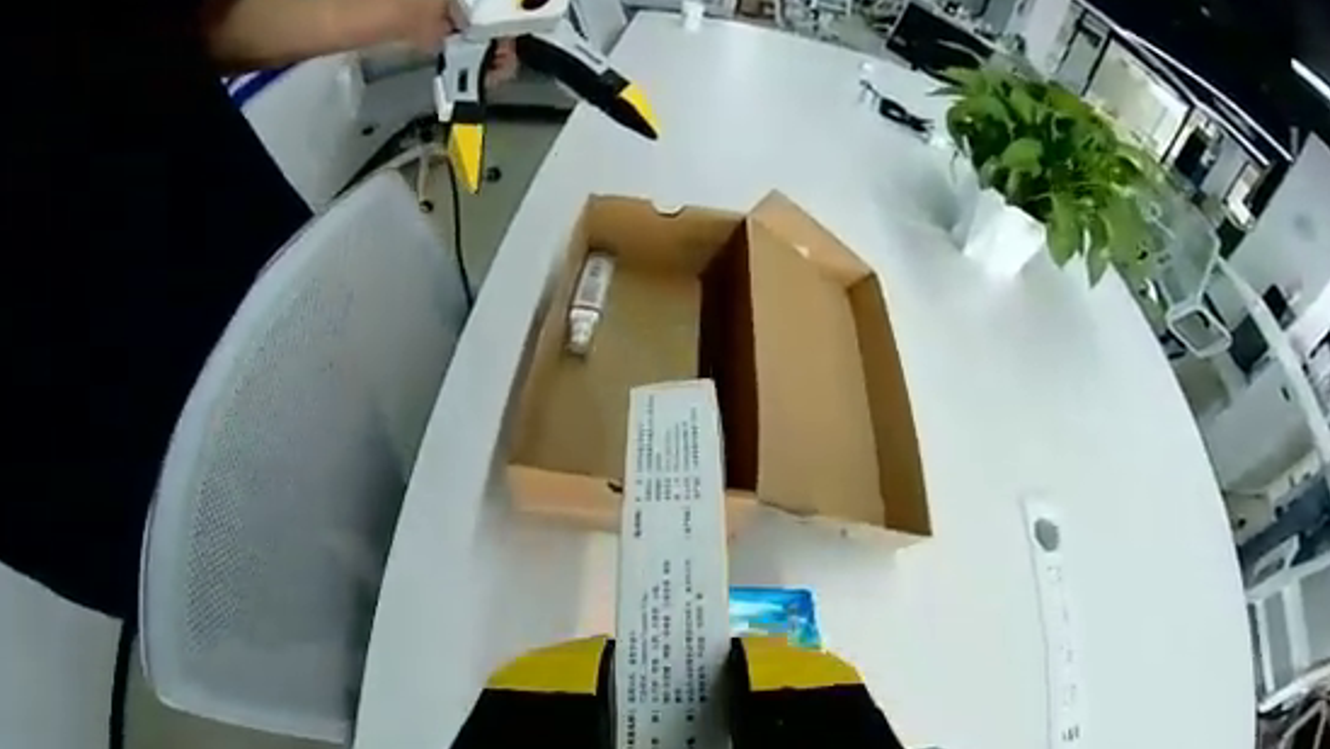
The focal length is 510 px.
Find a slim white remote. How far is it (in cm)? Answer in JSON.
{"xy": [1055, 631], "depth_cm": 35.7}
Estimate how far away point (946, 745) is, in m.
0.300
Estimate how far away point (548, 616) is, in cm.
33.3
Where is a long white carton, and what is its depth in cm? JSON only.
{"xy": [674, 546], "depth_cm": 13.0}
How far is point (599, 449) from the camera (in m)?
0.407
